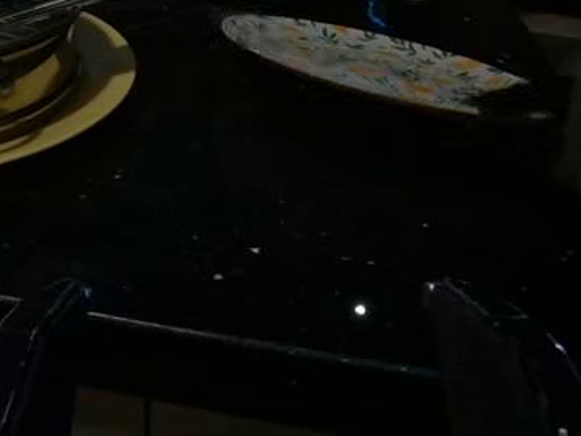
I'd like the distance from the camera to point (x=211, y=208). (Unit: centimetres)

~29.5 centimetres

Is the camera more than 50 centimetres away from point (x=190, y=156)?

No

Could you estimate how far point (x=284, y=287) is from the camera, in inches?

~10.3 inches

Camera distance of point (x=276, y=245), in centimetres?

~28.2 centimetres

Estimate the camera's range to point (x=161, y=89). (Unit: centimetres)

~37.7 centimetres

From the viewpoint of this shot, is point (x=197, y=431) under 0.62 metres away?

Yes

